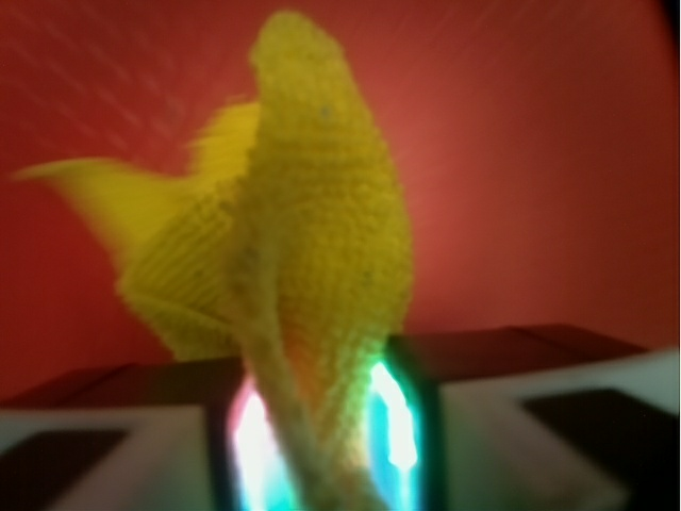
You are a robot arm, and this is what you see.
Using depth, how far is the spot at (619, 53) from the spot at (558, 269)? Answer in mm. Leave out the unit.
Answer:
69
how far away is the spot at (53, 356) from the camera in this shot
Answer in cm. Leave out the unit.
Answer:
9.0
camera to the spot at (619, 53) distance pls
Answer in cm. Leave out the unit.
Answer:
9.5
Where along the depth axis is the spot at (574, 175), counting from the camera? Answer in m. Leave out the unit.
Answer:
0.098
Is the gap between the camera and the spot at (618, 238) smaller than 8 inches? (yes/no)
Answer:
Yes.
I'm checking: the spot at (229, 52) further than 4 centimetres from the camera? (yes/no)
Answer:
Yes.
